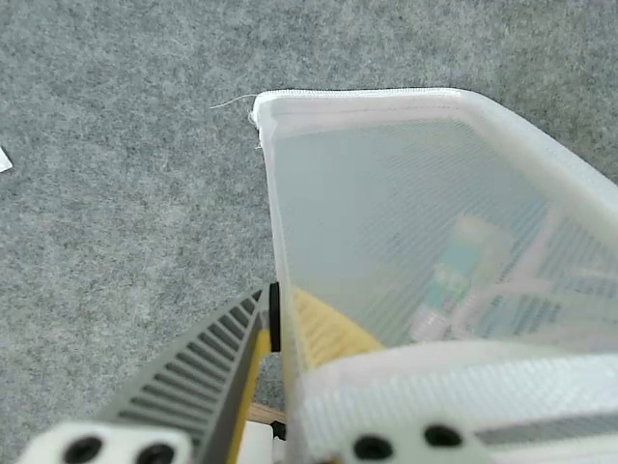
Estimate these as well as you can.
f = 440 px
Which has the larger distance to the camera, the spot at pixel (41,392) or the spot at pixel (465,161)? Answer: The spot at pixel (41,392).
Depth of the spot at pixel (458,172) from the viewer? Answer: 7.4 inches.
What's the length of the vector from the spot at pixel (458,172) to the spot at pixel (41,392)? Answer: 10.3 inches.
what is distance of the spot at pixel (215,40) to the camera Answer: 8.8 inches.
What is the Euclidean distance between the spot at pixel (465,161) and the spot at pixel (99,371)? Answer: 9.0 inches.
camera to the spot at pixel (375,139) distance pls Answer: 7.2 inches.
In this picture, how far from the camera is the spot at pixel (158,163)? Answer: 9.1 inches.
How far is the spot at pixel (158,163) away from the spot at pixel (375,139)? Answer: 4.5 inches.
